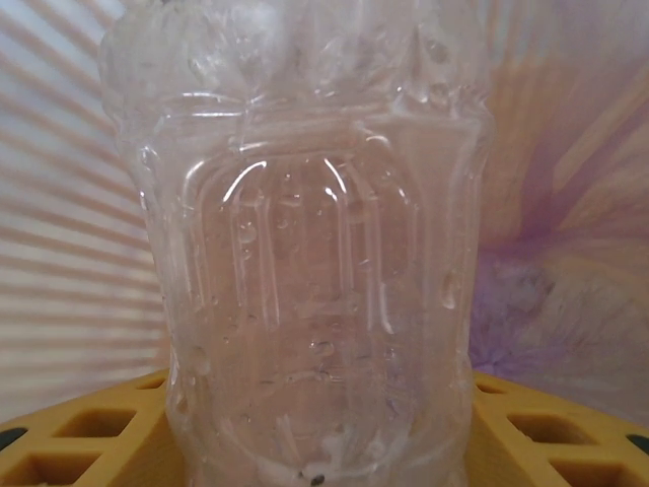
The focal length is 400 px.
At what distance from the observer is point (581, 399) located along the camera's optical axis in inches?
9.51

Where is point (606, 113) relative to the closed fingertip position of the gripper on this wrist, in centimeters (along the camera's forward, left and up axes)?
(1.8, -8.0, 7.0)

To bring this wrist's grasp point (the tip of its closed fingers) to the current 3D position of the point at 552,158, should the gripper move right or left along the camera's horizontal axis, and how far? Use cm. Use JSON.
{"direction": "right", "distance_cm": 8.0}

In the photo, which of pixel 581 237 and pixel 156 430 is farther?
pixel 581 237

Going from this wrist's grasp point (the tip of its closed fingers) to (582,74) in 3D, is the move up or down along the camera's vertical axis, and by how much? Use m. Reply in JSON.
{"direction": "up", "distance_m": 0.075}

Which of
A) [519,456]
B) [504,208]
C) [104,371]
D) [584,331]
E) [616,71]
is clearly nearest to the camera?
[519,456]

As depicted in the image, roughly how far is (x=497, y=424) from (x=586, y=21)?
0.275ft

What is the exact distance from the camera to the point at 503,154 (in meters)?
0.14

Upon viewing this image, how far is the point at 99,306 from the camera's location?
0.36 m

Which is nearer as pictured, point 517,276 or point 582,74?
point 582,74

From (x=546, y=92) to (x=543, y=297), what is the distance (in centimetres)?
18.5

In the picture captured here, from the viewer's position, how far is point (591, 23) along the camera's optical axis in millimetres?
84

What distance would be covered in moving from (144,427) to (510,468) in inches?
2.29

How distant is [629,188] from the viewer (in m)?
0.15

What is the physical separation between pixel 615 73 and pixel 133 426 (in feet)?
0.42

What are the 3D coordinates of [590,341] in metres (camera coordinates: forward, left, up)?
(0.245, -0.166, -0.062)

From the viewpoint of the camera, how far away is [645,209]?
0.523 ft

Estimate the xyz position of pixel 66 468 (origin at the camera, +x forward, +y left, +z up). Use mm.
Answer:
(60, 39, -35)

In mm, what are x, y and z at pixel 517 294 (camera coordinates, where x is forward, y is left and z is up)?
(259, -127, -35)

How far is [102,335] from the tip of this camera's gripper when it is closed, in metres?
0.33

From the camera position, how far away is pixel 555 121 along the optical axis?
119 mm

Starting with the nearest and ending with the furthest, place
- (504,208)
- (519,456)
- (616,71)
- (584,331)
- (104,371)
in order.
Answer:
(519,456), (616,71), (504,208), (584,331), (104,371)

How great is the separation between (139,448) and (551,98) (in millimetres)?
125

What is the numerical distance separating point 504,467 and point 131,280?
36.2cm

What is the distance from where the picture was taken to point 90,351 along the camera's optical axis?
35.7 centimetres

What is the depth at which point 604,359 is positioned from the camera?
242 mm

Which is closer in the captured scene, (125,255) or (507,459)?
(507,459)
